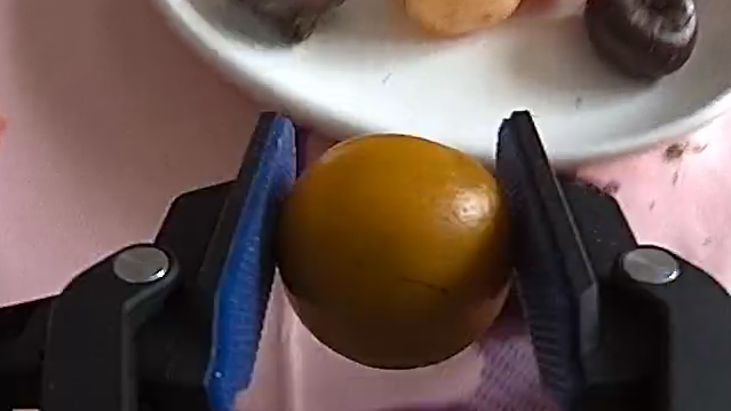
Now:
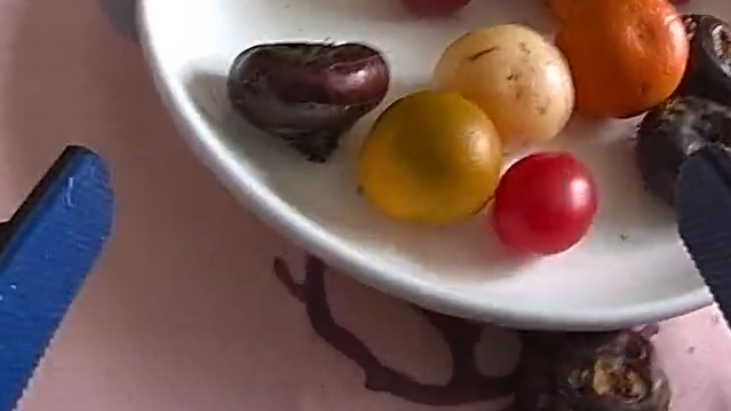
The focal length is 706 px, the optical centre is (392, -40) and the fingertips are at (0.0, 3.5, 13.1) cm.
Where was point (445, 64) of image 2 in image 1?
out of view
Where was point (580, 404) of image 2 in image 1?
[542, 258]
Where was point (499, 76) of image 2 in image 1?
out of view
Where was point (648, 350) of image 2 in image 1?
[608, 206]
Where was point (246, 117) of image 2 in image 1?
[234, 3]
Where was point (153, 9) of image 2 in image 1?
out of view
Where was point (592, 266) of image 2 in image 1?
[550, 125]
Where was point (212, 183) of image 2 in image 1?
[204, 69]
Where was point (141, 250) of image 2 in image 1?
[143, 136]
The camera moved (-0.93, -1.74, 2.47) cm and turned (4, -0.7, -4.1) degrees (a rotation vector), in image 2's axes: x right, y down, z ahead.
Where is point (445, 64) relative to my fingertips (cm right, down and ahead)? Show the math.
Same point in image 1: out of view, so can't triangulate
Depth ≈ 20.9 cm
Right of the camera = (x − centre x) × depth / focal length = (445 − 392) × 20.9 / 706 = 1.6 cm
Down from the camera = (y − centre y) × depth / focal length = (64 − (-40)) × 20.9 / 706 = 3.1 cm
From the fingertips = (right, down, depth) − fingertips = (1.6, 3.1, 20.9) − (0.0, 3.5, 13.1) = (1.6, -0.4, 7.8) cm
Between the fingers? no
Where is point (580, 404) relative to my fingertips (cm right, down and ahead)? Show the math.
Same point in image 1: (542, 258)
Lens distortion: too large to triangulate
Depth ≈ 13.8 cm
Right of the camera ≈ 4.4 cm
Down from the camera ≈ 10.5 cm
From the fingertips = (right, down, depth) − fingertips = (4.4, 10.5, 13.8) − (0.0, 3.5, 13.1) = (4.4, 7.0, 0.7) cm
Between the fingers? no
